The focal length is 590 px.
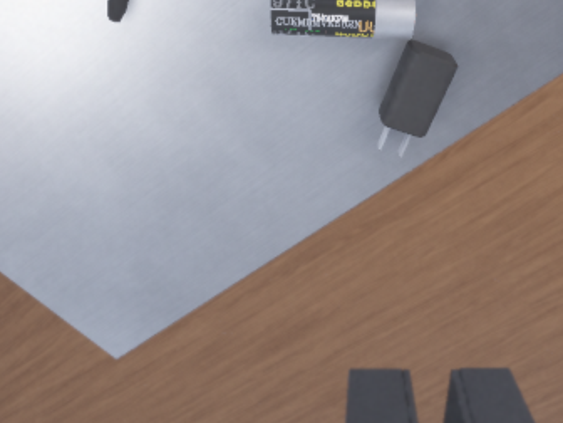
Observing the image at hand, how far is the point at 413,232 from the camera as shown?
1357mm

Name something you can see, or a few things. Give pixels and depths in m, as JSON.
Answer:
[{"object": "charger", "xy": [416, 91], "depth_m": 0.297}, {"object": "battery", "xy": [342, 14], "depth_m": 0.282}]

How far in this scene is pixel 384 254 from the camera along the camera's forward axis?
1393 millimetres

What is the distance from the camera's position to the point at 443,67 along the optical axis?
29.0 cm

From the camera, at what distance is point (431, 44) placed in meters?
0.307

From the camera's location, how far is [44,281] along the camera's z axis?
0.403 metres

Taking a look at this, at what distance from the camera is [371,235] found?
4.486 feet

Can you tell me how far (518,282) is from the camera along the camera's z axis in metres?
1.418
